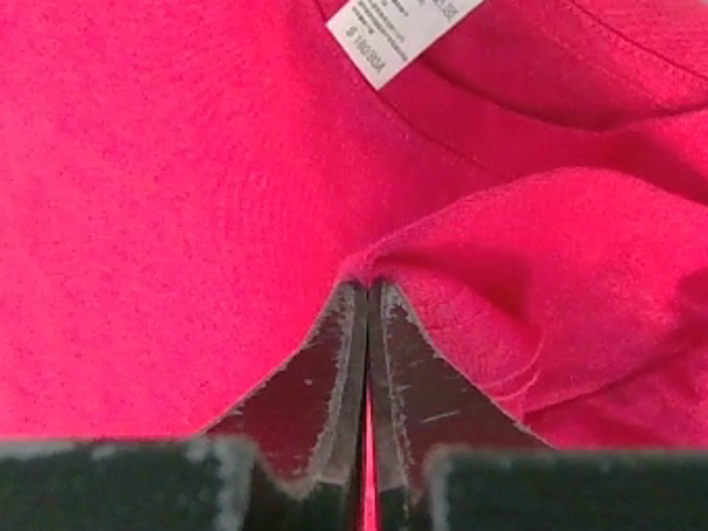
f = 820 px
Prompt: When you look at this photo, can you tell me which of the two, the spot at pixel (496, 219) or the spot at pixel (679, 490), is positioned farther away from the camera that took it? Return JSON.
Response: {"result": "spot at pixel (496, 219)"}

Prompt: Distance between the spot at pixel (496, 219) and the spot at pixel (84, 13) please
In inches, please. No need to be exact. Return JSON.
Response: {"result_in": 8}

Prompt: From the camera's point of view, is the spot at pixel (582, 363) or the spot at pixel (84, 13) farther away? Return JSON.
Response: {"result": "spot at pixel (84, 13)"}

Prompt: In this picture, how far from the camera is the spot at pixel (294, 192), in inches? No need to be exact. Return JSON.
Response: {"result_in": 11}

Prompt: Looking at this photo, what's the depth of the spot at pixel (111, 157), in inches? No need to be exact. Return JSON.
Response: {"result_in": 13}

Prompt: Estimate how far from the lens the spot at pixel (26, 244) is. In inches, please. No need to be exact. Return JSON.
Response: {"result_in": 16}

